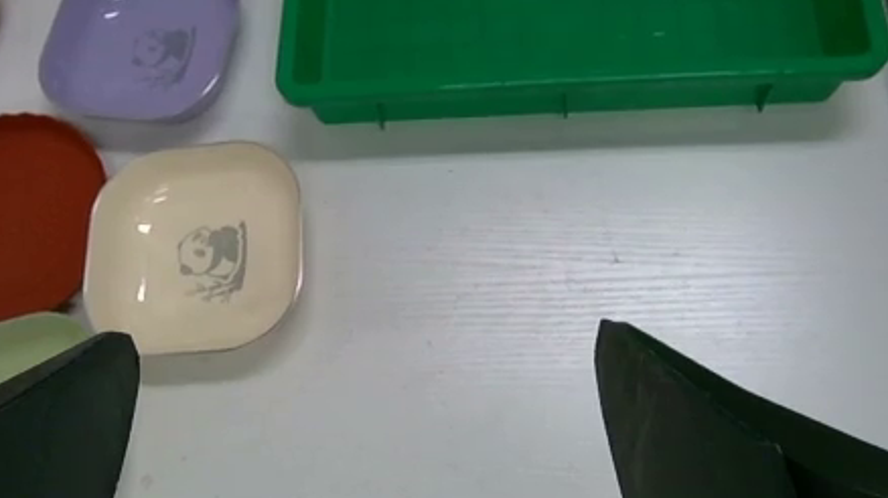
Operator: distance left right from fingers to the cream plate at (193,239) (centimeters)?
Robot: Close to 13.0 centimeters to the left.
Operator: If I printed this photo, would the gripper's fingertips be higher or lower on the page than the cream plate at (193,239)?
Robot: In the photo, the gripper's fingertips appear lower than the cream plate at (193,239).
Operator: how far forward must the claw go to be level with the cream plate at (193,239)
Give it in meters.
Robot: 0.272 meters or so.
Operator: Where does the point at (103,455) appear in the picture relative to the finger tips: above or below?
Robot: The point at (103,455) appears below the finger tips in the picture.
